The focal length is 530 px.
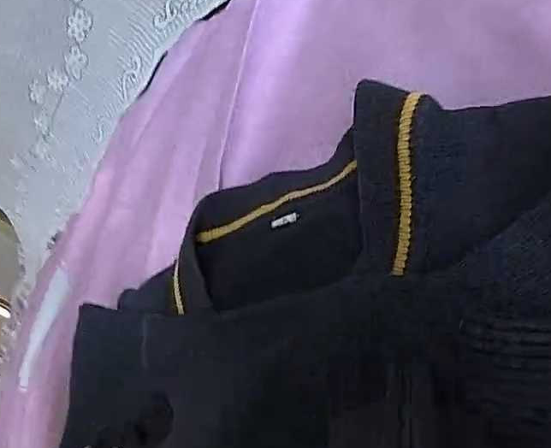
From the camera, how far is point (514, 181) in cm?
12.2

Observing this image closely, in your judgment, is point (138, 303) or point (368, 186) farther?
point (138, 303)

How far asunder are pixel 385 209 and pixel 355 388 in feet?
0.183

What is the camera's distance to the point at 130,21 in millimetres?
592

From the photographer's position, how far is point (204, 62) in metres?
0.404

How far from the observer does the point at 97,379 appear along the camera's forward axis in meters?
0.280

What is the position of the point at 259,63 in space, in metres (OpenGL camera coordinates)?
(-0.012, 0.092, -0.298)

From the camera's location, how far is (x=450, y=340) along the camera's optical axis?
0.110 m

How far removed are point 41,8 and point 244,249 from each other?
0.564 m

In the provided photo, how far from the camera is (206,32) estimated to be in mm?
483

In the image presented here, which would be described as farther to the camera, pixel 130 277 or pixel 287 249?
pixel 130 277

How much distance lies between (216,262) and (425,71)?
125mm

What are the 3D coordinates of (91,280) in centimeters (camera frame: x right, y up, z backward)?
(-15.4, -4.4, -41.9)

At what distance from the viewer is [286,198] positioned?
0.226 m

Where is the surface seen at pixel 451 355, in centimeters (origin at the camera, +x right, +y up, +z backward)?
(3.8, -2.9, -10.8)

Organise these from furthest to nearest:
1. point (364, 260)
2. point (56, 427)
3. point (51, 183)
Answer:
point (51, 183) > point (56, 427) > point (364, 260)

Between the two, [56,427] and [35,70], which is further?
[35,70]

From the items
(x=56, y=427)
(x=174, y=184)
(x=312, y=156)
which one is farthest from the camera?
(x=56, y=427)

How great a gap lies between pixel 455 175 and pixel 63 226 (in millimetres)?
878

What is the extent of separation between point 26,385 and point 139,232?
292 mm

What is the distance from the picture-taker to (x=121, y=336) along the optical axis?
27.5 centimetres

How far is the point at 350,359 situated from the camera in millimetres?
134

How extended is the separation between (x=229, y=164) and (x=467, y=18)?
0.157 meters
